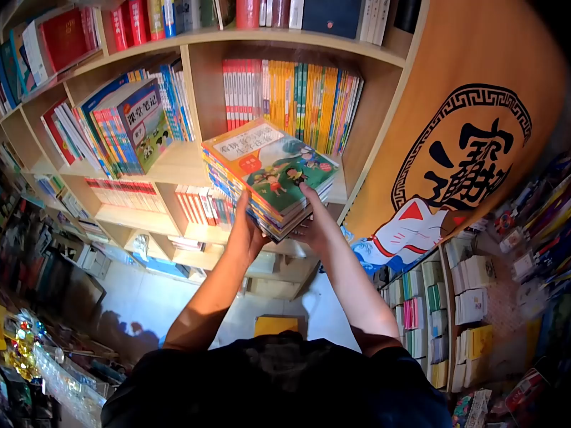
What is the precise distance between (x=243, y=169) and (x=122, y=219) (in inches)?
35.18

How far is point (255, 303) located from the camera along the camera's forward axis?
61.09 inches

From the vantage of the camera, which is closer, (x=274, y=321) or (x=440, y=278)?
(x=440, y=278)

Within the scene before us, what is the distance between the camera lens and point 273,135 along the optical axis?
0.50 m

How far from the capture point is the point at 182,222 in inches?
35.59

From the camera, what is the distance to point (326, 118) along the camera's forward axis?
0.60 m

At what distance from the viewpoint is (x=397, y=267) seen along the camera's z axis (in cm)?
139.8

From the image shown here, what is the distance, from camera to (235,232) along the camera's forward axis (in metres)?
0.40

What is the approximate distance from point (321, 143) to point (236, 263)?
18.71 inches

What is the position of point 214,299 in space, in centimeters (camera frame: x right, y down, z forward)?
(-13.3, 16.3, 37.9)

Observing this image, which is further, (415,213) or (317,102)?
(415,213)

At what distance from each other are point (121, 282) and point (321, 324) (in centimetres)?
180.5

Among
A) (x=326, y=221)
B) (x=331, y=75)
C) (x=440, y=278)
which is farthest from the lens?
(x=440, y=278)

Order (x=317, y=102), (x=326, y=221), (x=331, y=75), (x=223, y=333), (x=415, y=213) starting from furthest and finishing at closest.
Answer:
(x=223, y=333) → (x=415, y=213) → (x=317, y=102) → (x=331, y=75) → (x=326, y=221)

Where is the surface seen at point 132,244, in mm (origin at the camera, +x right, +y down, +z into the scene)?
(-1017, 203, 1202)

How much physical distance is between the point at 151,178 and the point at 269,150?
16.05 inches

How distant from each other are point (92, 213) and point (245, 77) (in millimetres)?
1099

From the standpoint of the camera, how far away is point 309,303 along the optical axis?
1.63m

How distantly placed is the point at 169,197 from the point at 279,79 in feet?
1.81

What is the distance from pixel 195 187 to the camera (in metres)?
0.76

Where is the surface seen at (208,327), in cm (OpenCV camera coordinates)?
(-14.5, 22.1, 36.5)

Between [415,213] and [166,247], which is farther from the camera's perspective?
[166,247]

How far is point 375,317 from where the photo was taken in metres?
0.35
